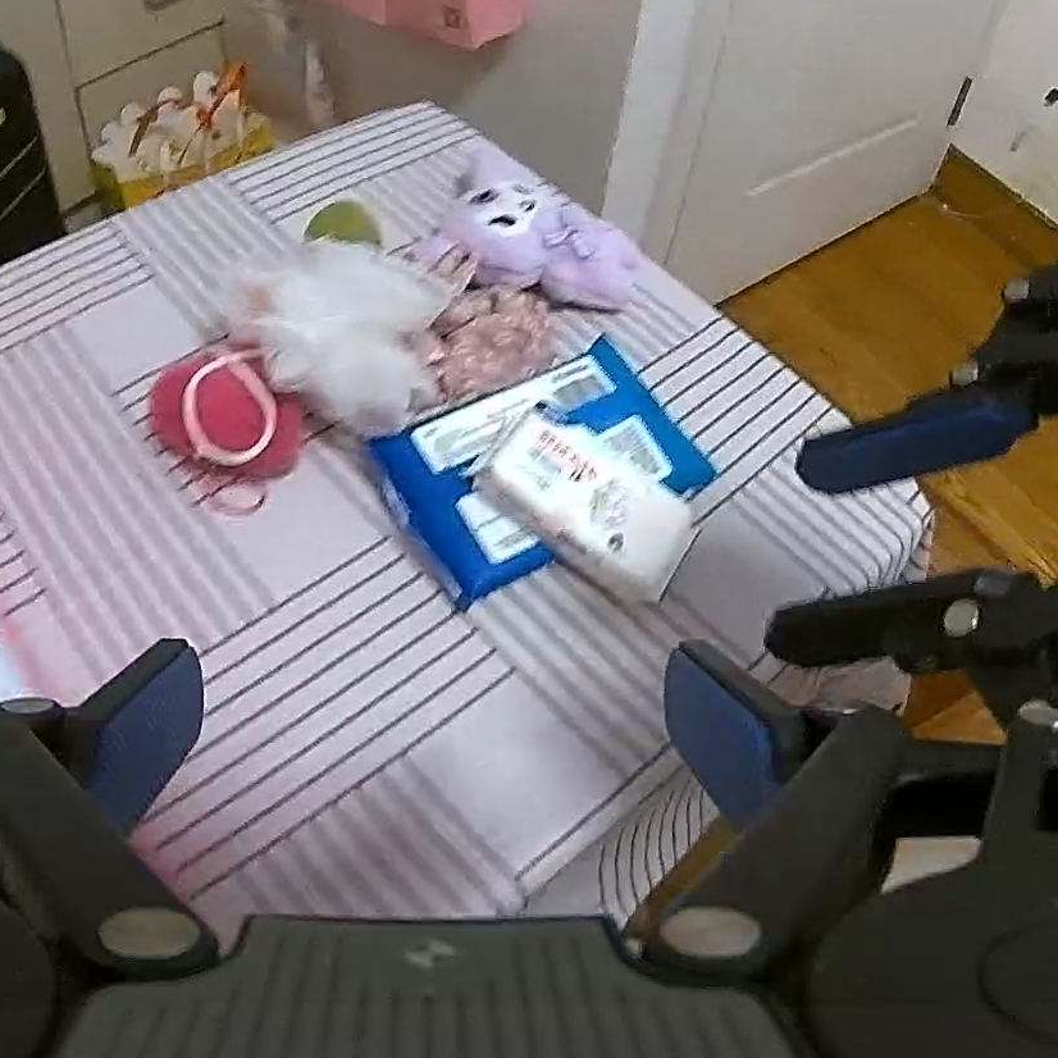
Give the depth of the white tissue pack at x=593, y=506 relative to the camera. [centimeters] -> approx. 35.0 cm
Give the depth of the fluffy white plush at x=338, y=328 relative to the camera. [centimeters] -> approx. 35.6 cm
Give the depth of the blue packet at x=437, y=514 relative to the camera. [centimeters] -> approx. 36.1 cm
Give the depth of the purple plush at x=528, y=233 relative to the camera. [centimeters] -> approx. 44.3 cm
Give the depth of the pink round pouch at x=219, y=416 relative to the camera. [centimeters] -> approx. 36.9 cm
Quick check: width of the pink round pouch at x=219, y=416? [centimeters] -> approx. 6.4 cm
